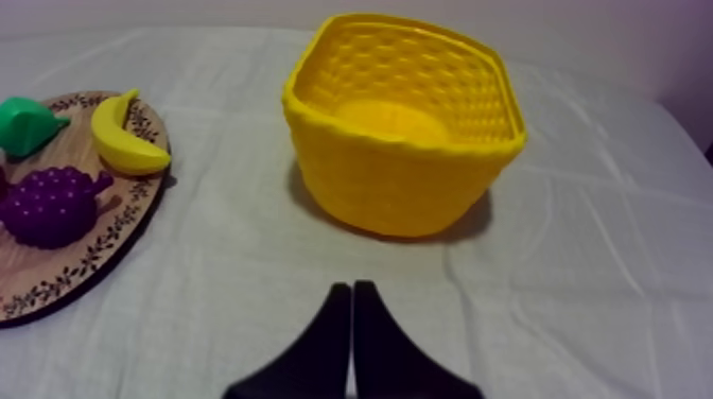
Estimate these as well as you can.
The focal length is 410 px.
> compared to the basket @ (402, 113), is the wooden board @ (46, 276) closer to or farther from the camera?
Closer.
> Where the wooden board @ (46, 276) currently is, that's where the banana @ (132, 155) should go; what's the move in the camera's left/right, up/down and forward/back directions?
Left: 5.1 centimeters; down: 9.8 centimeters; back: 6.1 centimeters.
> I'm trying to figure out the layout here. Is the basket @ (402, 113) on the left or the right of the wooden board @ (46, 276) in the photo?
Right.
